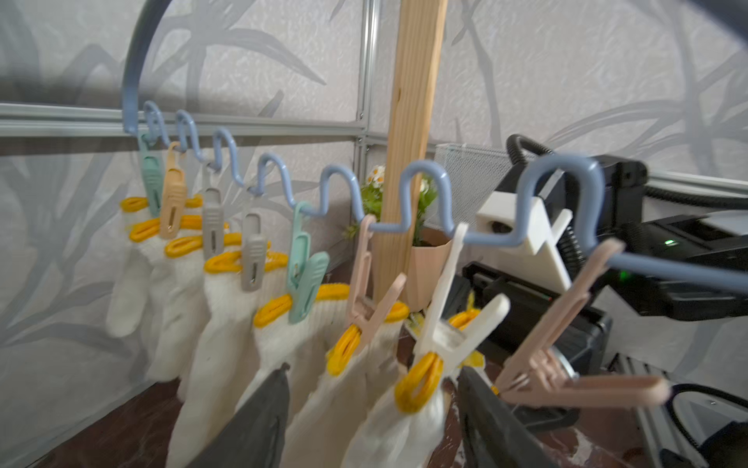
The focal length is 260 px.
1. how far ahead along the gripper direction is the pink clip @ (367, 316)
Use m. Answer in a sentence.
Counting only the direction the gripper points, the pink clip @ (367, 316) is ahead of the jaw tips by 0.052m.
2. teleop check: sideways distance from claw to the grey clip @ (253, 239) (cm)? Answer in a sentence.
Relative to the jaws, the side-to-side position of the grey clip @ (253, 239) is 8.3cm to the left.
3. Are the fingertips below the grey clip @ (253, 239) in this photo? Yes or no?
Yes.
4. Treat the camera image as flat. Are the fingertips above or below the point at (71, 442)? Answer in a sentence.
The fingertips appear above the point at (71, 442) in the camera image.
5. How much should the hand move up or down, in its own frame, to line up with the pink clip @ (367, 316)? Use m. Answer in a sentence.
The up/down move of the end effector in its own frame that lines it up with the pink clip @ (367, 316) is 0.020m down.
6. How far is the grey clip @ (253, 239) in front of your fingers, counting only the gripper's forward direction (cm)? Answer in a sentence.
Only counting the approach direction, the grey clip @ (253, 239) is forward of the fingertip plane by 9.8cm.
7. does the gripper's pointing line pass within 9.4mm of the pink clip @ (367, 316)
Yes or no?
no
